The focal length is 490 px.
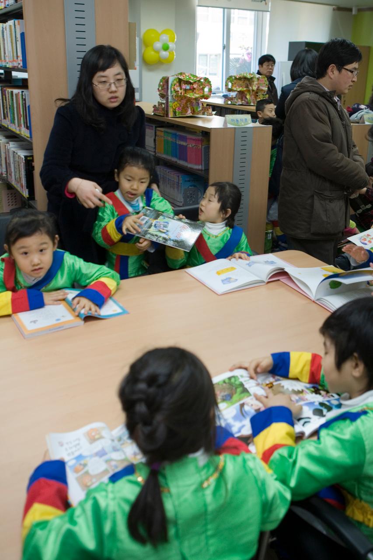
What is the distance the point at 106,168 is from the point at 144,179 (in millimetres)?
199

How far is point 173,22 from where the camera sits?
852 cm

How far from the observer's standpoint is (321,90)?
2.50 metres

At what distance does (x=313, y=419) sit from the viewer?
3.82 ft

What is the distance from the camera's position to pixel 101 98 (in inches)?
83.3

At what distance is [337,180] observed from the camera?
2619mm

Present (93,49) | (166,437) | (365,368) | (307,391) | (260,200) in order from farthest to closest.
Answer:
(260,200) > (93,49) > (307,391) > (365,368) > (166,437)

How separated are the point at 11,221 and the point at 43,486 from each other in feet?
3.43

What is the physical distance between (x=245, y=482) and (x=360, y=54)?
7.59 feet

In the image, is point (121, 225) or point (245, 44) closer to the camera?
point (121, 225)

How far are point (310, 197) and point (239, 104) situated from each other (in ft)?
10.5

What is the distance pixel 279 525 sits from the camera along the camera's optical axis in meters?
1.15

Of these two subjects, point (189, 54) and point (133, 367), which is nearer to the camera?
point (133, 367)

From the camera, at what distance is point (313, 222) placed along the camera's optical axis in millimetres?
2709

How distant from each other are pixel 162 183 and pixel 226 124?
1.05 m

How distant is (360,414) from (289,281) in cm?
102

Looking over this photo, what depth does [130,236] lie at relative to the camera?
7.36 feet

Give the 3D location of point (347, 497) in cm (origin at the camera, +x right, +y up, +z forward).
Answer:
(35, -47, 108)

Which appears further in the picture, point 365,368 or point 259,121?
point 259,121

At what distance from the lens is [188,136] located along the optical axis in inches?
145

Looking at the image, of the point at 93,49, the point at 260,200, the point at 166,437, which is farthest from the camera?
the point at 260,200

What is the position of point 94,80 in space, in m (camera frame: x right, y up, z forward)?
(-0.39, 0.84, 2.08)

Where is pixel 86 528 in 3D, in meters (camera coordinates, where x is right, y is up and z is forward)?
(-0.16, -0.39, 0.77)
